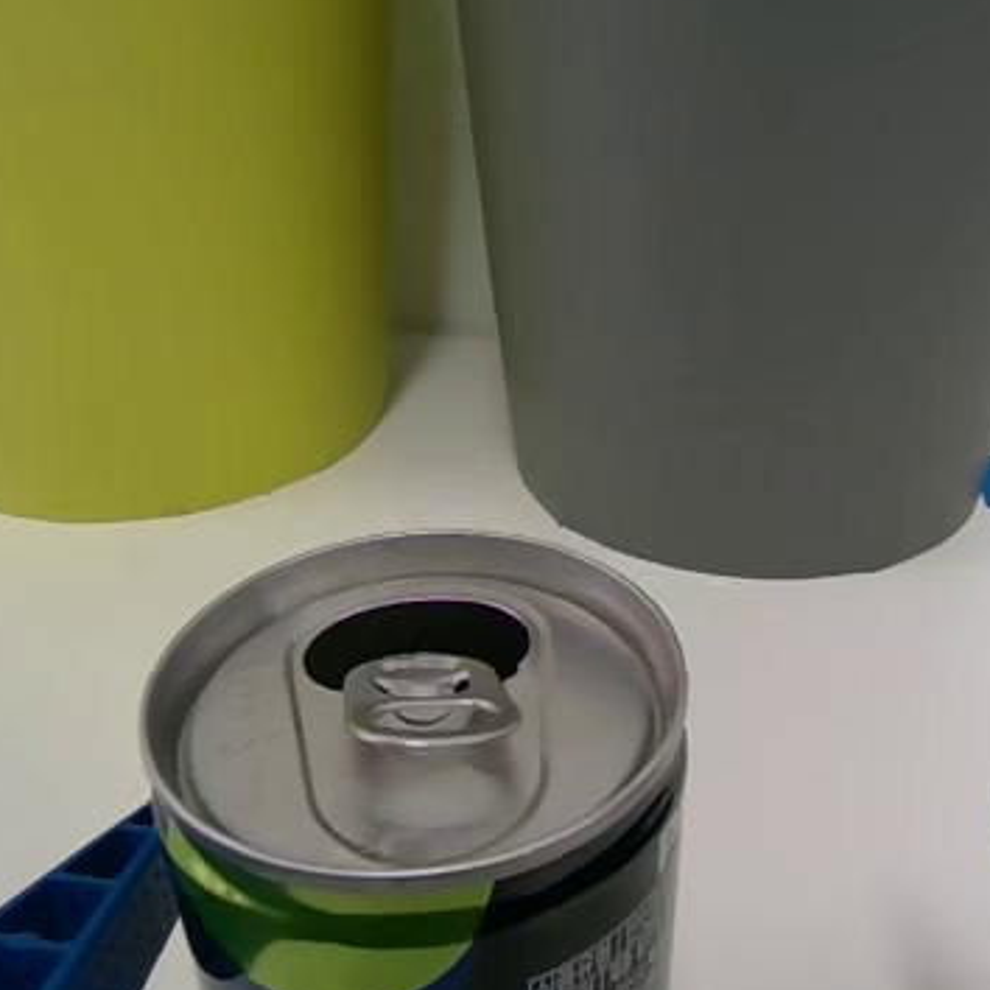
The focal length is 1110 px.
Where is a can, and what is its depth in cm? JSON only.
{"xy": [426, 868], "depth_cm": 8.7}
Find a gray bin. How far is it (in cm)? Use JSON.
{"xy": [790, 34], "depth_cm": 23.0}
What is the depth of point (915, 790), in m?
0.24
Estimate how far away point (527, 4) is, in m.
0.25
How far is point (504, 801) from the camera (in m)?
0.10
